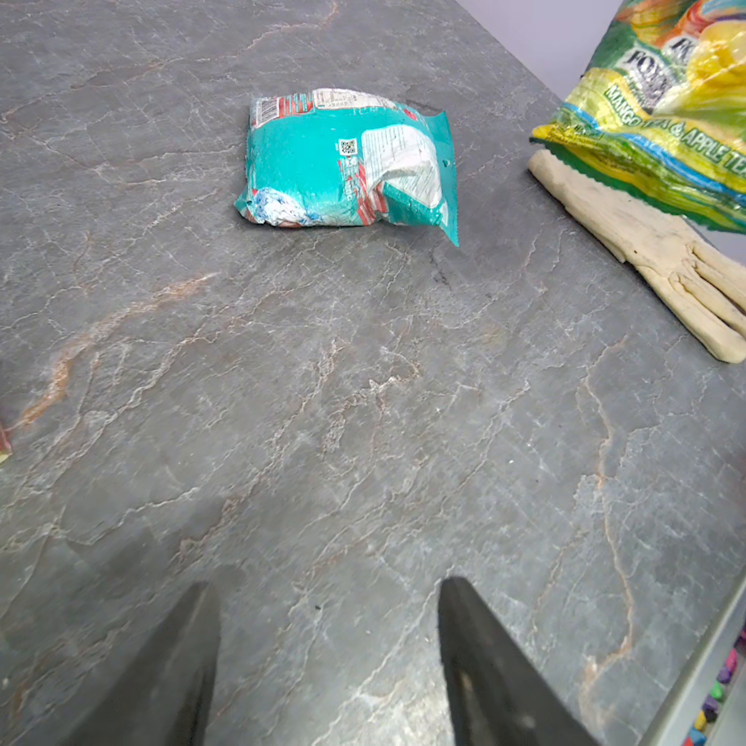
How far do I need to slide sideways to line up with the teal packet? Tell me briefly.
Roughly 2.2 centimeters right.
How far forward is the teal packet, measured from the fingertips along where the gripper points? Tell me briefly.
Estimated 24.3 centimeters.
need the TCP aimed at the teal packet, camera frame up or down? Tell me briefly.
In the picture, up.
